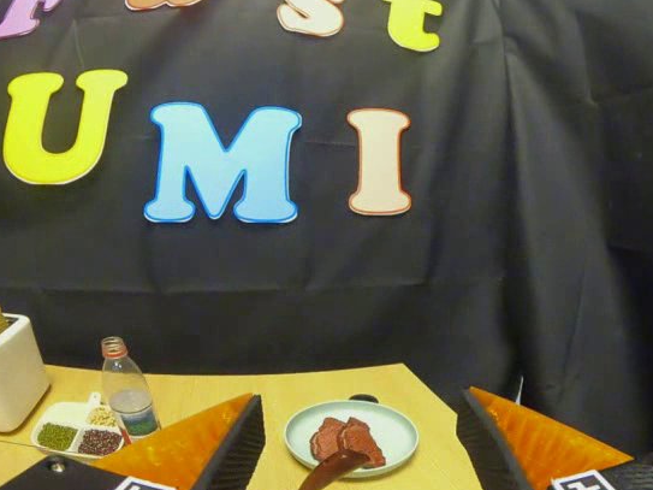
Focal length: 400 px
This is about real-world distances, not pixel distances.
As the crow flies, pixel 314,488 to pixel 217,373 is 671 millimetres.
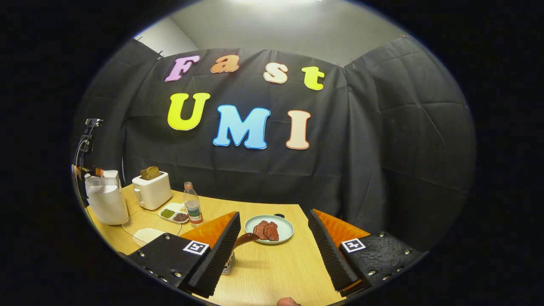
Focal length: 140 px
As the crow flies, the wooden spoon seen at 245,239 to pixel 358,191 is 728 millimetres.
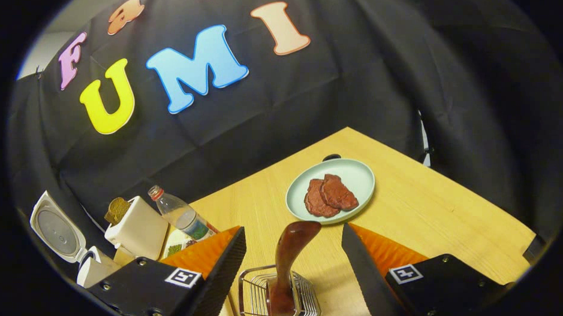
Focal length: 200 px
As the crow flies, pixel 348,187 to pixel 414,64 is 533 millimetres.
